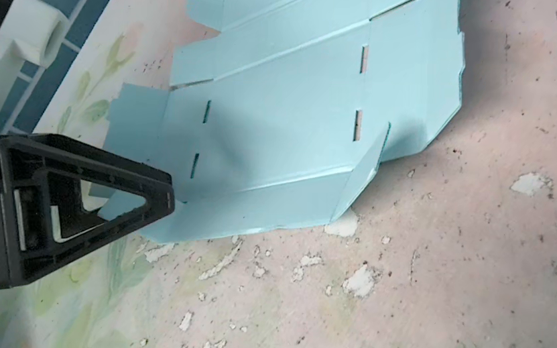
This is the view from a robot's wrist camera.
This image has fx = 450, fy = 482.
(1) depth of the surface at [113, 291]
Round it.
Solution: 38 centimetres
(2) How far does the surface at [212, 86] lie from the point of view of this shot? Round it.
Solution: 39 centimetres
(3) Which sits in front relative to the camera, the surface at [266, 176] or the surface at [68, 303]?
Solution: the surface at [266, 176]
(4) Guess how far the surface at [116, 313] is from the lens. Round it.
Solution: 36 centimetres
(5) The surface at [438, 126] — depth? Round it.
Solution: 22 centimetres
